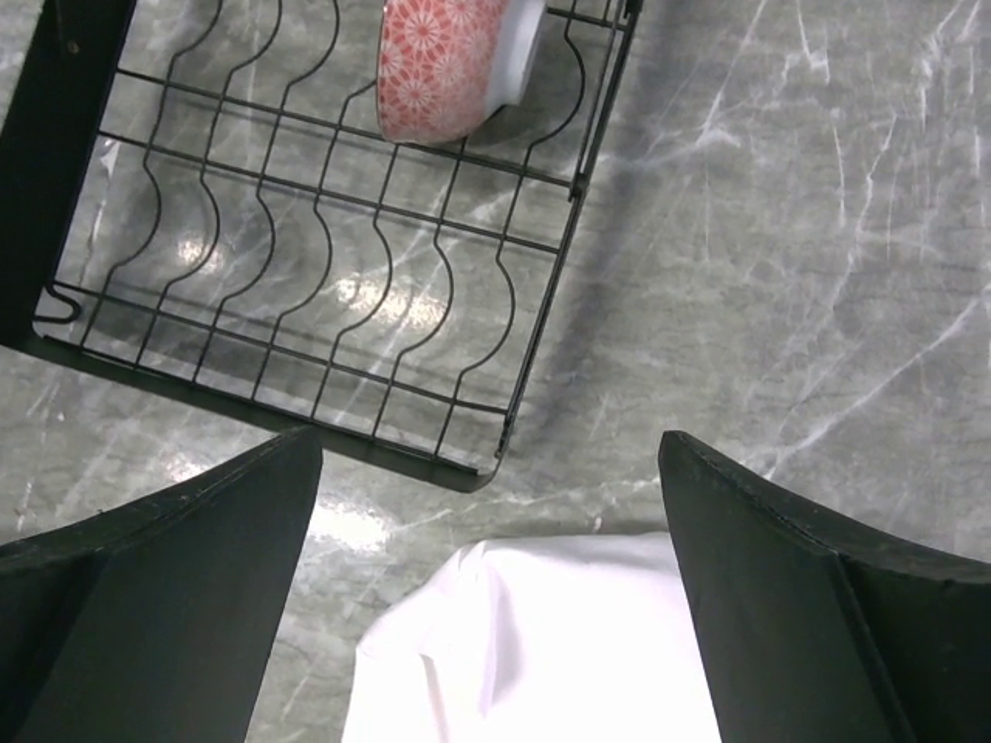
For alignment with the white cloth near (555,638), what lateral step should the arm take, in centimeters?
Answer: 3.1 centimeters to the right.
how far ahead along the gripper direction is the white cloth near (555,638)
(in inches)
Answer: 0.6 inches.
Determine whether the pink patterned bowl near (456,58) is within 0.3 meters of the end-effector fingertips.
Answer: Yes.
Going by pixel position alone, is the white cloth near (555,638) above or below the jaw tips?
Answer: Below.
